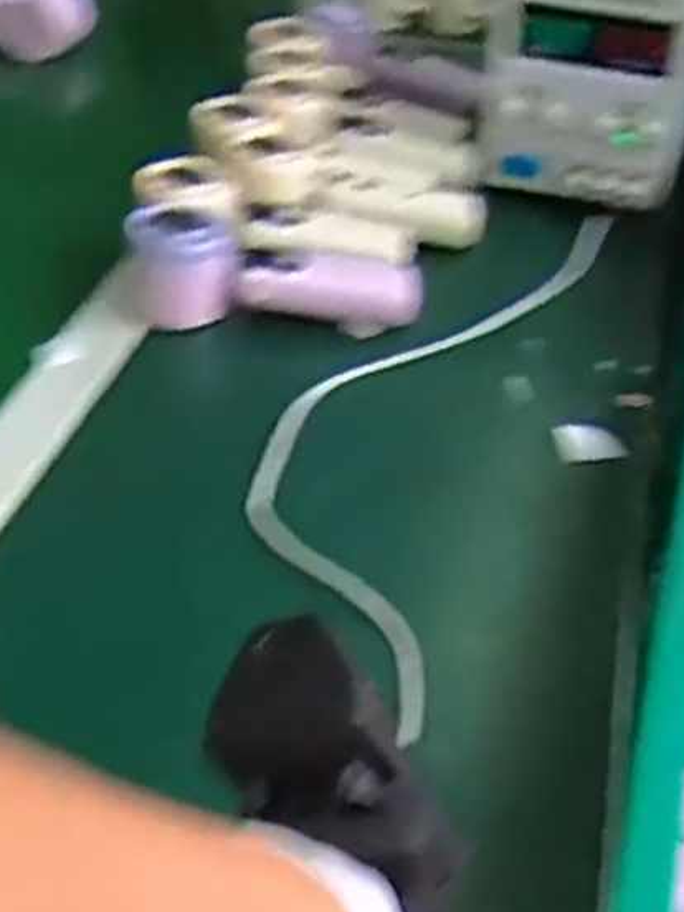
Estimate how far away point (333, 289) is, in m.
0.644
